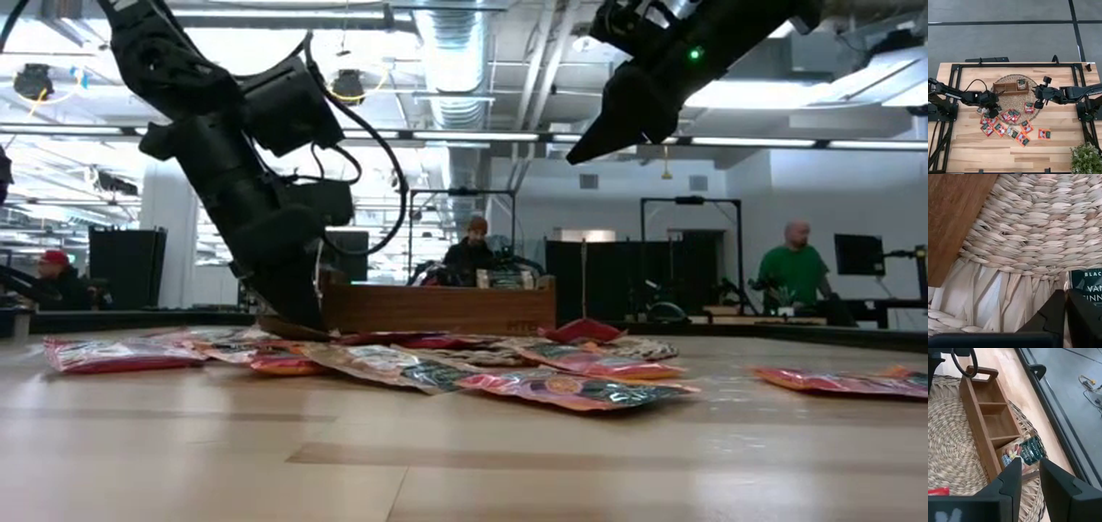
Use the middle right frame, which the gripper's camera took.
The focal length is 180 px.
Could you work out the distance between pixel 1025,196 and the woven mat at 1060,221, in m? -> Approximately 0.03 metres
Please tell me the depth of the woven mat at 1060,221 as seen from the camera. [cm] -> Approximately 11 centimetres
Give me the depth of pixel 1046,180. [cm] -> Approximately 12 centimetres
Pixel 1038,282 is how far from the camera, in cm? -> Approximately 10 centimetres
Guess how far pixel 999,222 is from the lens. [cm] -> Approximately 11 centimetres
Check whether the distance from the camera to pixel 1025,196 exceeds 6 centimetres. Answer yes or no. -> Yes
